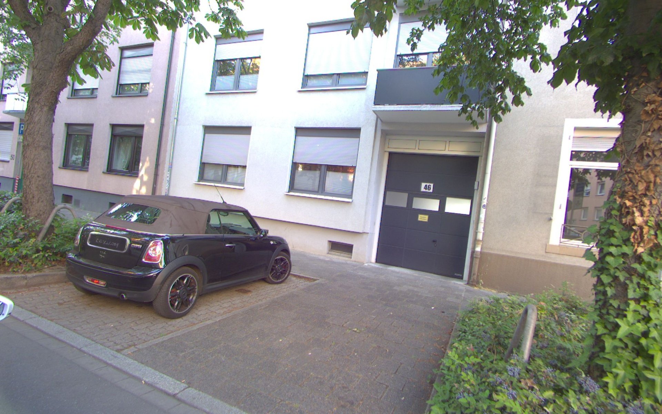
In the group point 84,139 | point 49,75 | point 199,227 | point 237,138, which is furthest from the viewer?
point 84,139

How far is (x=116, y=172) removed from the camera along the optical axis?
1372 cm

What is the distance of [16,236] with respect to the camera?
5.04 metres

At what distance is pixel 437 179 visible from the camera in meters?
8.99

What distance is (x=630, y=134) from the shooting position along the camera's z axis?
7.45 ft

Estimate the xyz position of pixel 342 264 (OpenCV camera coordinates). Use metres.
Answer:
(0.26, 1.20, 8.75)

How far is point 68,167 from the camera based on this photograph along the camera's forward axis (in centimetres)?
1524

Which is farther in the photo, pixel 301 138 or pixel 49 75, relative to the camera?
pixel 301 138

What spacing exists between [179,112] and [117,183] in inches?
157

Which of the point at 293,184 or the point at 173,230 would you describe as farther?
the point at 293,184

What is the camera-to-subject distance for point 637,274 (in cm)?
217

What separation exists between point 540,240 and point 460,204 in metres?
1.98

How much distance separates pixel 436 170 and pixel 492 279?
2996mm

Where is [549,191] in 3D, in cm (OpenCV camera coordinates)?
(471, -51, 739)

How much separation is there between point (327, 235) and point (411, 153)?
3197 millimetres

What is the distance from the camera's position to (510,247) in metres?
7.68

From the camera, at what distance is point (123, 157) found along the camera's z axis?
14.2m

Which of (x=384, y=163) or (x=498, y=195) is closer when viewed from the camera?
(x=498, y=195)

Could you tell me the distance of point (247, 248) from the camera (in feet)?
17.4

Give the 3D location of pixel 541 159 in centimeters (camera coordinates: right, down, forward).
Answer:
(460, -120, 749)

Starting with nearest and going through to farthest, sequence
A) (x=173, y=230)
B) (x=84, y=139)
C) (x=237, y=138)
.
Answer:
(x=173, y=230) → (x=237, y=138) → (x=84, y=139)

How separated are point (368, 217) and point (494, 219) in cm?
307

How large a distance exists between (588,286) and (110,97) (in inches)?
668
